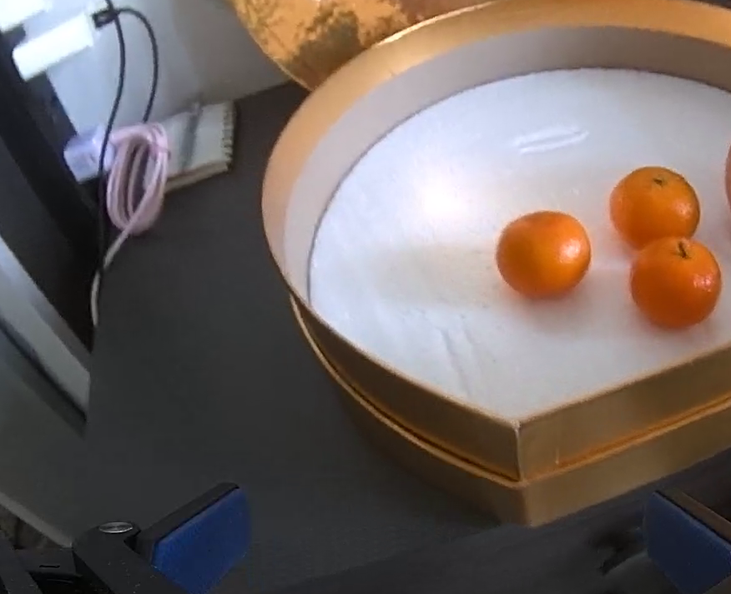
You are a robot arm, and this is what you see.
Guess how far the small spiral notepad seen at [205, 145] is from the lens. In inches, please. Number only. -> 20.0
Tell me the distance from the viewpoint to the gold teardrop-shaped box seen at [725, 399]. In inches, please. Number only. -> 8.2
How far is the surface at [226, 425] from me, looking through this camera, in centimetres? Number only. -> 32.7
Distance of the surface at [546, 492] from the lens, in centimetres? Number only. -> 22.4
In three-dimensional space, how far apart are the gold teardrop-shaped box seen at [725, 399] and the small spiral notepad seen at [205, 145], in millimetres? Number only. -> 438
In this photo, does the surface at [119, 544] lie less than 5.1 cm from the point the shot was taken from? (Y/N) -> N
